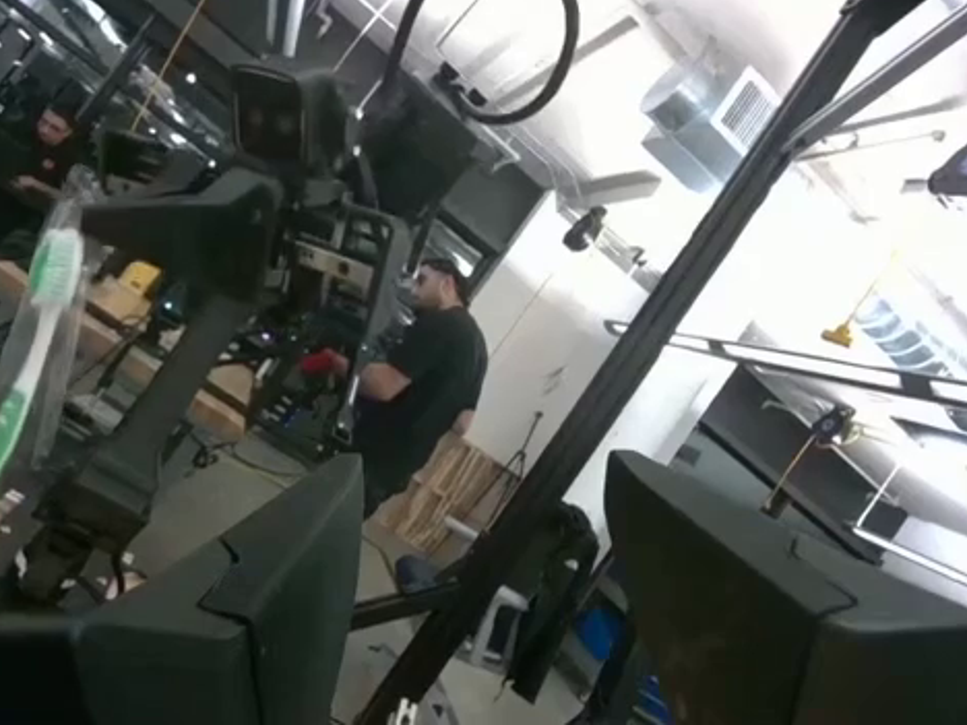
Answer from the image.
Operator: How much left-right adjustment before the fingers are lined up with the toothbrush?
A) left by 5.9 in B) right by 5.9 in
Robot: A) left by 5.9 in
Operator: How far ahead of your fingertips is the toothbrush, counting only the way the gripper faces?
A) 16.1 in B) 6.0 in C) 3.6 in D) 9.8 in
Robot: B) 6.0 in
